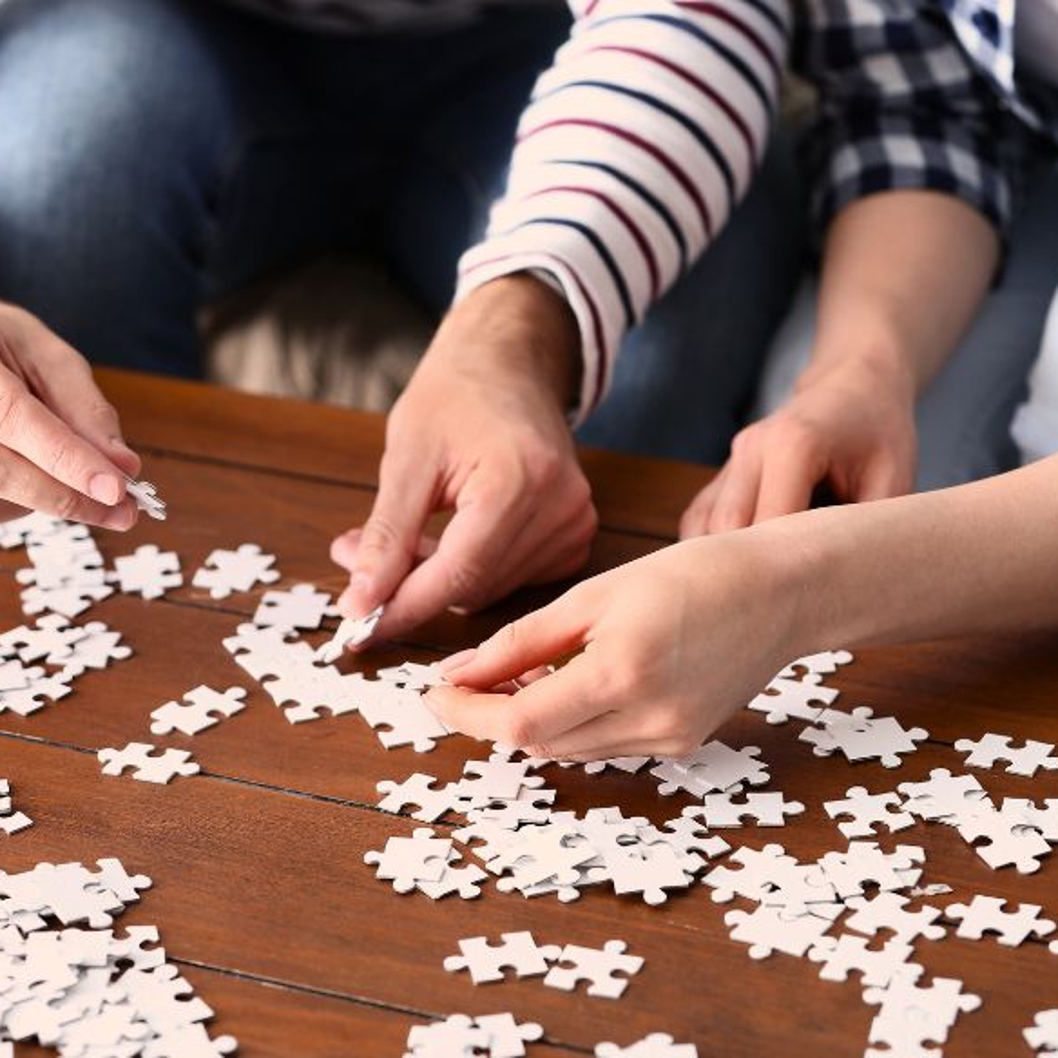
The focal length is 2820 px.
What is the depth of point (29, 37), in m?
1.579
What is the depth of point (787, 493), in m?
1.289
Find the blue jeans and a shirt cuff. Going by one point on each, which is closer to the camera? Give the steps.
Blue jeans: at (997, 323), depth ~ 152.0 cm
Shirt cuff: at (566, 288), depth ~ 136.2 cm
Compare the depths: 136.2 < 152.0
Closer: shirt cuff
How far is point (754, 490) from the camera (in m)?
1.310
